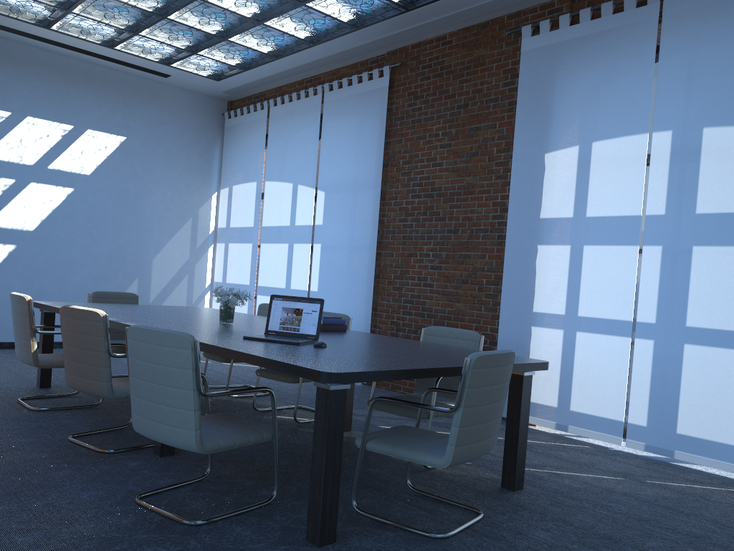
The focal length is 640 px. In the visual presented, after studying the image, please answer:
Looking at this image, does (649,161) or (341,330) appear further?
(649,161)

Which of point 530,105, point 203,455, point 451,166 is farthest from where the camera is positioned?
point 451,166

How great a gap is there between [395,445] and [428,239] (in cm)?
406

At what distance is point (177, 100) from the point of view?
9.74 metres

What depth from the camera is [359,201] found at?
775 centimetres

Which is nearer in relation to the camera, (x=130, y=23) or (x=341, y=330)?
(x=341, y=330)

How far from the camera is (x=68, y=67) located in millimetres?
8661

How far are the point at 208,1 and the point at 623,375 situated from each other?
547cm

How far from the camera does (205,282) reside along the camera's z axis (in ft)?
33.7

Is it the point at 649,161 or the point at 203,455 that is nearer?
the point at 203,455

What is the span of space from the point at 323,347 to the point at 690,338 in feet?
9.72

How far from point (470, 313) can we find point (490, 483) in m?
2.71

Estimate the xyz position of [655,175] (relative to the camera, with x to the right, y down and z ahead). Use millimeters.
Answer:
(2331, -1013, 5132)

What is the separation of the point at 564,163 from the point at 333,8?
9.46 ft

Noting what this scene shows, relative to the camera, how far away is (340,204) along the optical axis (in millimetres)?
8018

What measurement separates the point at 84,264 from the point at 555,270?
6555 millimetres

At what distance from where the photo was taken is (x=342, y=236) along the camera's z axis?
7.97m

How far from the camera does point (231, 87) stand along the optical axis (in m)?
9.52

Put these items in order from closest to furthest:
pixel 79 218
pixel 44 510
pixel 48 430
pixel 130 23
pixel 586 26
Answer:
pixel 44 510 → pixel 48 430 → pixel 586 26 → pixel 130 23 → pixel 79 218

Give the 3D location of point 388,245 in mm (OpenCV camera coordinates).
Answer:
(257, -656, 7459)

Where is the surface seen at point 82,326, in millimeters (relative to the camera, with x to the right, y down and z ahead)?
(-1807, 160, 4037)

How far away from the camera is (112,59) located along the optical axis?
954cm

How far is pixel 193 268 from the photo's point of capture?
10126 mm
